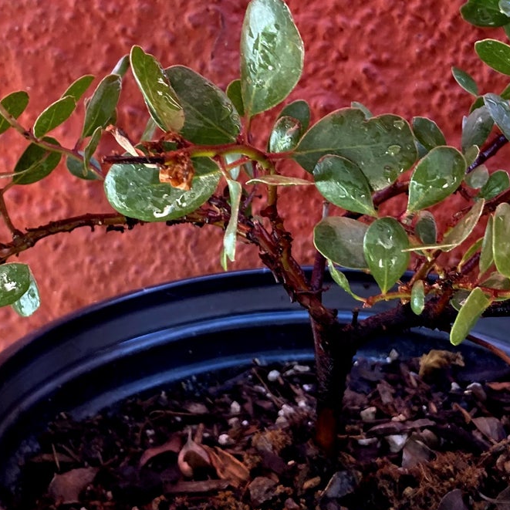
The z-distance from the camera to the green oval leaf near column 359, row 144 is 26.2 centimeters.
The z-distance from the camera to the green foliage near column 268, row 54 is 24.6 centimeters.
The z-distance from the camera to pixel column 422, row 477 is 36.8 centimeters.
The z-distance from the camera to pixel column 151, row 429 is 39.7 centimeters.
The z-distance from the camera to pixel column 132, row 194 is 24.4 centimeters.
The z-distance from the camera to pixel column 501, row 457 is 37.5 centimeters.
